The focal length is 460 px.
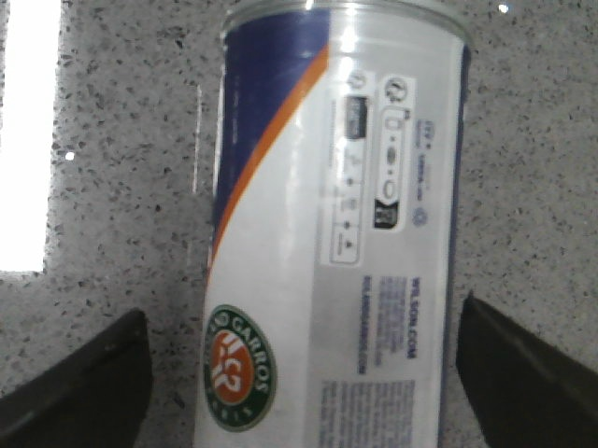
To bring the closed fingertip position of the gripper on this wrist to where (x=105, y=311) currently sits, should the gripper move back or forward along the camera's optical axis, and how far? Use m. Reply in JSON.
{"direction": "forward", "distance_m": 0.039}

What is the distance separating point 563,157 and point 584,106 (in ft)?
0.089

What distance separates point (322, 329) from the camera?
0.102 metres

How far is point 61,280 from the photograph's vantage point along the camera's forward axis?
151 mm

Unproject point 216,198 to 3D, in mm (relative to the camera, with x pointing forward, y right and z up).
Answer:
(115, -20, 4)

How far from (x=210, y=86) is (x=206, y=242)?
5.6cm

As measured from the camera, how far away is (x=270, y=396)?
105 millimetres

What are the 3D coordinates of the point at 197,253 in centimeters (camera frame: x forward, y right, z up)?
(16.4, -3.5, -1.4)

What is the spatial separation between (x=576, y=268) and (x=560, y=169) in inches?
1.88

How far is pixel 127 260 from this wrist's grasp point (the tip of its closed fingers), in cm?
7.4

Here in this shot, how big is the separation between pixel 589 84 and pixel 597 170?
1.62 inches

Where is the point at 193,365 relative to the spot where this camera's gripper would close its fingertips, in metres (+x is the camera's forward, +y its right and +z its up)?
(0.048, -0.039, -0.022)

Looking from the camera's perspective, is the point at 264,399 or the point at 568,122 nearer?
the point at 264,399

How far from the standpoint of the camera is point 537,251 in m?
0.213

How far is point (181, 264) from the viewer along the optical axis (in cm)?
16.3

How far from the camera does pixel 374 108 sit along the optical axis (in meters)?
0.102

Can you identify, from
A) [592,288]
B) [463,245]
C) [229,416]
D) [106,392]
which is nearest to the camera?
[106,392]

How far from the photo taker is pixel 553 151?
21.5 cm

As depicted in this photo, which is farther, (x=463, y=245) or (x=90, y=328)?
(x=463, y=245)

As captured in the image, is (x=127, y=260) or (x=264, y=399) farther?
(x=127, y=260)

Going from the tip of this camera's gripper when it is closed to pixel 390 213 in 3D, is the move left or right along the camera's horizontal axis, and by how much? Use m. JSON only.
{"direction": "right", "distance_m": 0.018}

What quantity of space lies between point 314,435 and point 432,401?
0.031m

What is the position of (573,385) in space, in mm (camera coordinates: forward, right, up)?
(75, 45, -28)

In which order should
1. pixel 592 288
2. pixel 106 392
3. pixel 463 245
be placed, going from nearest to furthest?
pixel 106 392
pixel 463 245
pixel 592 288

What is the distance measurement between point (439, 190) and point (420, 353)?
3.9 cm

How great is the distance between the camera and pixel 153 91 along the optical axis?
0.158 m

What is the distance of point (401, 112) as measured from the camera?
104 mm
